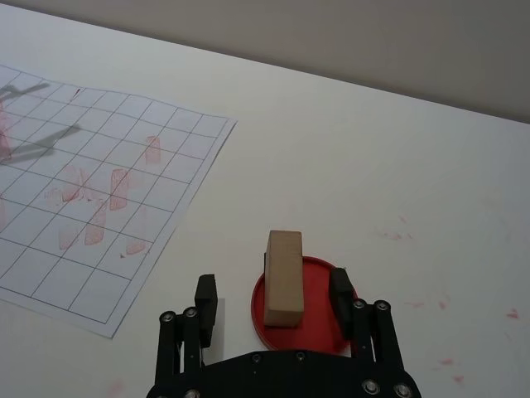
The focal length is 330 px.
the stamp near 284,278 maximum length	2.1 inches.
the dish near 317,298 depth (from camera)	7.8 inches.
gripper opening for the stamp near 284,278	0.8 inches.
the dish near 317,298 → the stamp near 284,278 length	1.5 inches.
